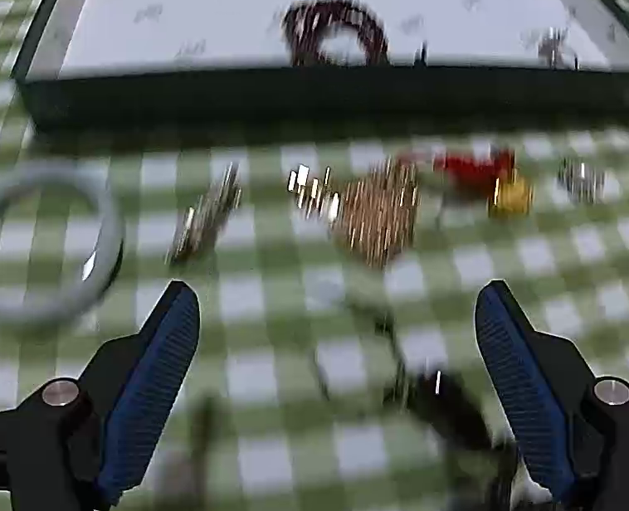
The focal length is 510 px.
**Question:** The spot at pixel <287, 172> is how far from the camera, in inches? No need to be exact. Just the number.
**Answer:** 8

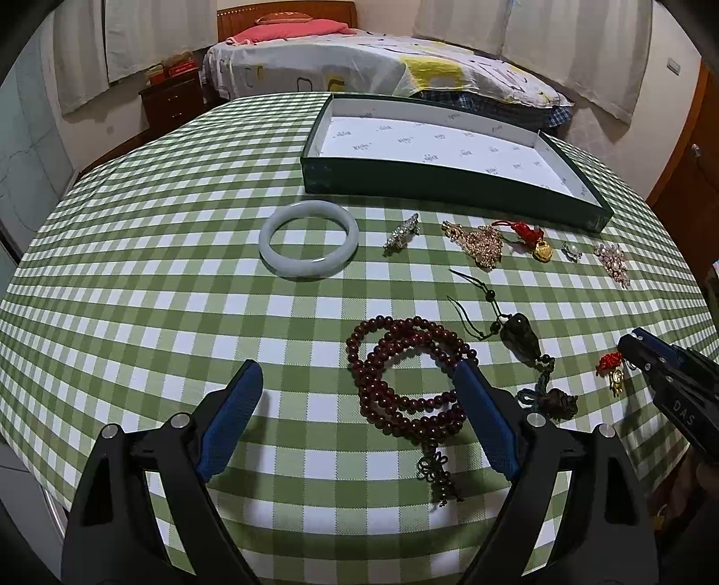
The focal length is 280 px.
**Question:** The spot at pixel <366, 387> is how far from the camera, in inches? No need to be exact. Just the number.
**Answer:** 5

